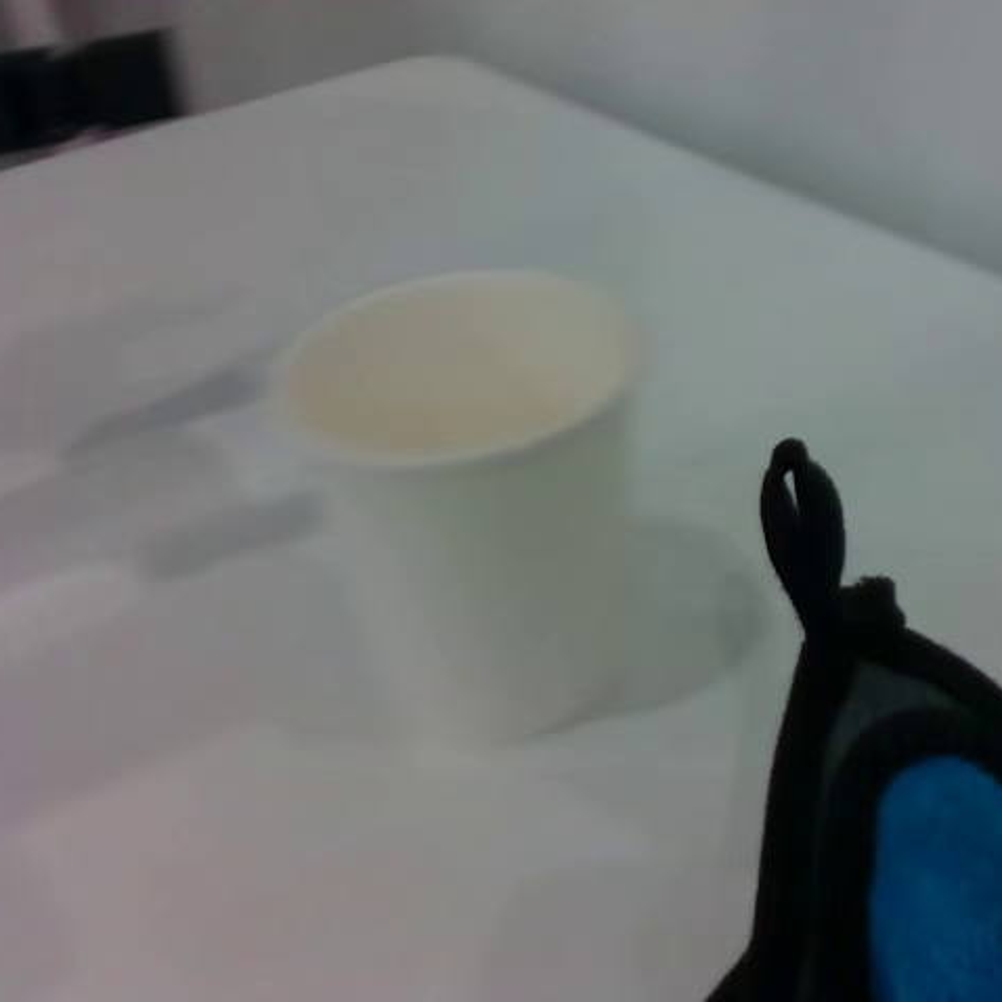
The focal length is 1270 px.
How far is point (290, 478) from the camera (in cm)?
41.4
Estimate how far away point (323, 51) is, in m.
0.86
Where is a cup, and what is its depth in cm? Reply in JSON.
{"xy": [455, 405], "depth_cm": 29.9}
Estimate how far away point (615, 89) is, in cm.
66.3
